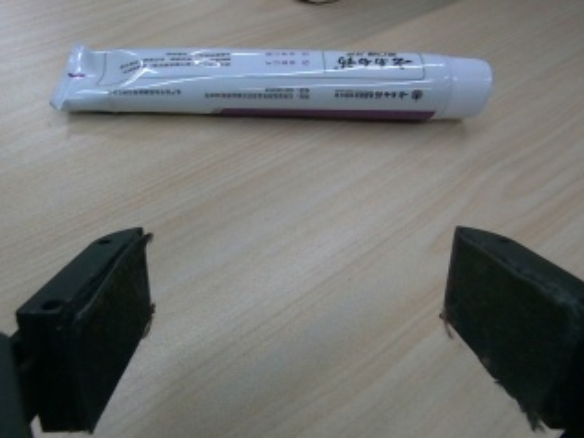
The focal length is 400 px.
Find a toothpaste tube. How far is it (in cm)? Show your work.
Pixel: (273, 83)
Endpoints: (63, 77), (491, 88)
Size in pixels = sqrt((491 - 63)^2 + (88 - 77)^2) = 428 px
Real size ≈ 20.0 cm
Depth = focal length * real size / size in pixels = 400 * 20.0 / 428 = 18.7 cm
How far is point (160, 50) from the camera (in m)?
0.19
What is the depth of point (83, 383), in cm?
6.6
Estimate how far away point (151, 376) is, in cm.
12.1
